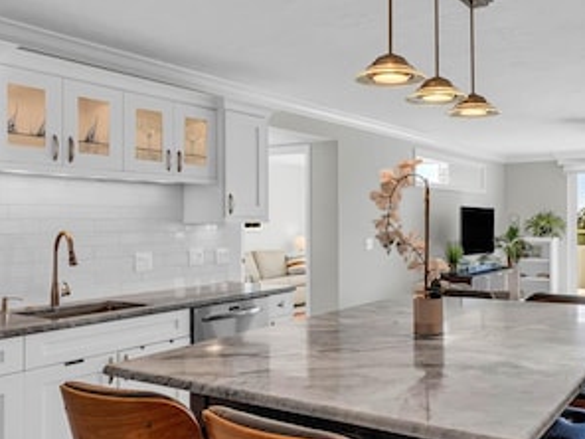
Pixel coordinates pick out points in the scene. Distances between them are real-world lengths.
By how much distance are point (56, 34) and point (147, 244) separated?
1428mm

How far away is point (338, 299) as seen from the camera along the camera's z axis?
6175 mm

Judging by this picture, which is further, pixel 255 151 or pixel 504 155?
pixel 504 155

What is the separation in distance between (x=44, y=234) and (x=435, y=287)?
245 centimetres

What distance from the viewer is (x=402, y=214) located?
741 centimetres

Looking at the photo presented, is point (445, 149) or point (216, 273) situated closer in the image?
point (216, 273)

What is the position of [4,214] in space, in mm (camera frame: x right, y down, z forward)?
(-1505, -39, 3759)

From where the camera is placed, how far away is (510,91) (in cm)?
478

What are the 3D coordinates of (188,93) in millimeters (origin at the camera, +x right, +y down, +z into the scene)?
(-658, -836, 4346)

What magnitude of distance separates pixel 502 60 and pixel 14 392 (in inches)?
125

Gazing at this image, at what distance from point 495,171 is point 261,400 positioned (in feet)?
28.2

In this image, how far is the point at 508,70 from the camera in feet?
13.4

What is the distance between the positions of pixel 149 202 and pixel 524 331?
281 centimetres

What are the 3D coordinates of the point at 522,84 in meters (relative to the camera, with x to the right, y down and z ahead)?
(1.72, -1.01, 4.49)

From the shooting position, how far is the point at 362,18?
3211mm

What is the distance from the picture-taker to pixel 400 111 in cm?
591

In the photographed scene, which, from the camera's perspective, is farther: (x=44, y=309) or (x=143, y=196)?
(x=143, y=196)

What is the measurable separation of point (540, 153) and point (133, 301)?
277 inches

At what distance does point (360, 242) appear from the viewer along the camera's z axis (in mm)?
6475

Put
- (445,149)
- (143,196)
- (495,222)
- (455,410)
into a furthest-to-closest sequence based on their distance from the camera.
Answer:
(495,222)
(445,149)
(143,196)
(455,410)

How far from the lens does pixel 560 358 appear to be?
199 cm

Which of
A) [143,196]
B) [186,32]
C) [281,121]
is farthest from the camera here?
[281,121]

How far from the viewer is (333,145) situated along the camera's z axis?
615cm
